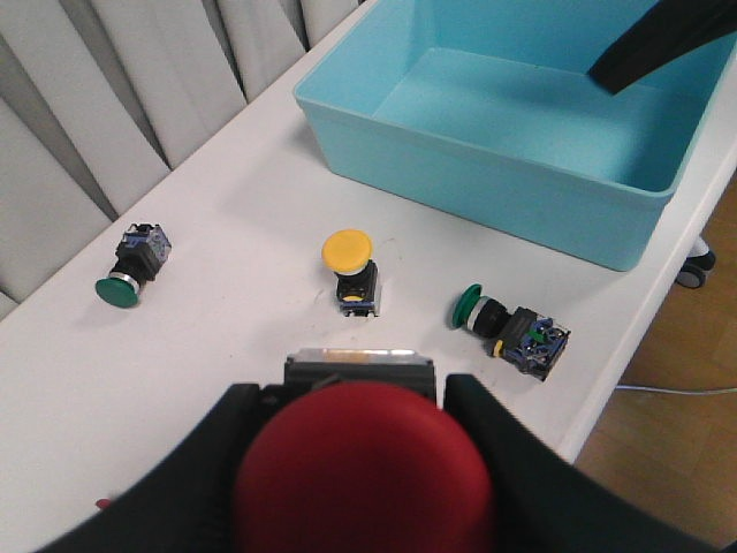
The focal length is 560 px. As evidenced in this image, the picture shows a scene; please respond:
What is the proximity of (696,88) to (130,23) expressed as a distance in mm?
510

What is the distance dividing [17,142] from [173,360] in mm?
219

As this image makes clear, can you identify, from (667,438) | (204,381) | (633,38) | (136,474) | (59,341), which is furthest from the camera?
(667,438)

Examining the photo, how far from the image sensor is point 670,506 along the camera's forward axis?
99.5cm

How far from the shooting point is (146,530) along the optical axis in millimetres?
62

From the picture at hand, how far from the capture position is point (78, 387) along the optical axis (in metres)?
0.47

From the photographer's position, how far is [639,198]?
14.22 inches

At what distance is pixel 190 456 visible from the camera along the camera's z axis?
0.263ft

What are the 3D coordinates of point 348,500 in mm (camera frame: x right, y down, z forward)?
(-3, 31, 71)

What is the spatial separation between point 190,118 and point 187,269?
170 mm

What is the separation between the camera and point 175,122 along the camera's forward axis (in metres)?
0.58

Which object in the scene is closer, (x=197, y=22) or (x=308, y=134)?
(x=197, y=22)

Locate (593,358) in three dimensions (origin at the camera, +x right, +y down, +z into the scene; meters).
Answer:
(0.159, 0.076, 0.402)

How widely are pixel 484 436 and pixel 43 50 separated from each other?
0.48m

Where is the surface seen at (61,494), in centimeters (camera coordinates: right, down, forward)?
(-22.4, 17.8, 41.6)

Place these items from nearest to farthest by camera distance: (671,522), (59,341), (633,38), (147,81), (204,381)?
(633,38)
(204,381)
(59,341)
(147,81)
(671,522)

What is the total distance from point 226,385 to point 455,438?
397 millimetres

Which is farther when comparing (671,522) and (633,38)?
(671,522)

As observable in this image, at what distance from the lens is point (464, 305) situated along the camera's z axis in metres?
0.41

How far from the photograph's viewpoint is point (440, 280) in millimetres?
466

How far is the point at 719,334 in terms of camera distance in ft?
3.83

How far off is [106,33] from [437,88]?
32.2cm

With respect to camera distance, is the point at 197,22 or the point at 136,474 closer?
the point at 136,474
